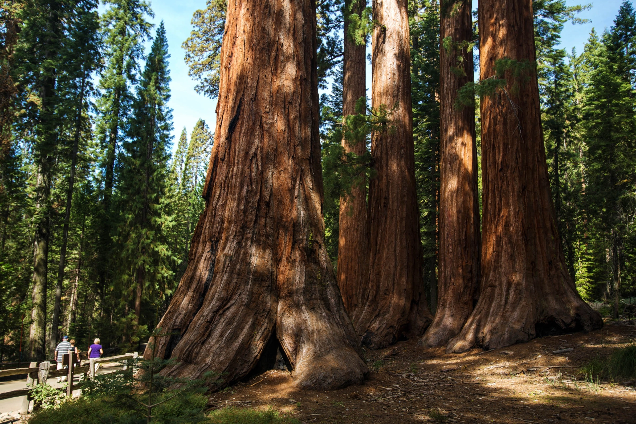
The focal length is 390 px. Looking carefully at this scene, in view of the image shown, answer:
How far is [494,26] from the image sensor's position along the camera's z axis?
324 inches

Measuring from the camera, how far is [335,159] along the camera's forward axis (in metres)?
10.3

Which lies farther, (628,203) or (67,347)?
(628,203)

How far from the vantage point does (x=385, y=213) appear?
10008 millimetres

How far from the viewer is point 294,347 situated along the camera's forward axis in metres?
4.99

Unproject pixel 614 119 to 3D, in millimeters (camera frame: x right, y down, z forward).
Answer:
(14754, -4588, 19531)

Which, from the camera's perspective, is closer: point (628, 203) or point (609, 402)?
point (609, 402)

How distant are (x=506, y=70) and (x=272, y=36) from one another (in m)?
4.75

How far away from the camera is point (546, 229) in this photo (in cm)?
723

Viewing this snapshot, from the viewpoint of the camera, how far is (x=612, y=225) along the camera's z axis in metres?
18.3

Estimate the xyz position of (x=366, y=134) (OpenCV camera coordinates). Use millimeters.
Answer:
(1272, -2033, 10367)

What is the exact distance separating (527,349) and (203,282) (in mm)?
5152

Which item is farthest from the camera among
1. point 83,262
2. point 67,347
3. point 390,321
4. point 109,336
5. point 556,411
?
point 83,262

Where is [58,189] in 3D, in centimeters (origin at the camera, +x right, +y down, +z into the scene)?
(-1897, -166, 2870)

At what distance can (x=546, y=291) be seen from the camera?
6938 mm

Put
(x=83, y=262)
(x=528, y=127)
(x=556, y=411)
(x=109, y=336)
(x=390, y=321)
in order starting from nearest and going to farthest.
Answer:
(x=556, y=411) → (x=528, y=127) → (x=390, y=321) → (x=109, y=336) → (x=83, y=262)

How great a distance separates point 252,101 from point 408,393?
4613mm

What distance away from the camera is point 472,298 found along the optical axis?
8781 millimetres

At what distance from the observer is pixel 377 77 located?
10.7m

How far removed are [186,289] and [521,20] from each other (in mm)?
8207

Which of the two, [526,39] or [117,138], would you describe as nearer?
[526,39]

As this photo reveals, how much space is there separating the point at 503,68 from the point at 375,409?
6617 millimetres

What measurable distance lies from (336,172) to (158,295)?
68.4 ft
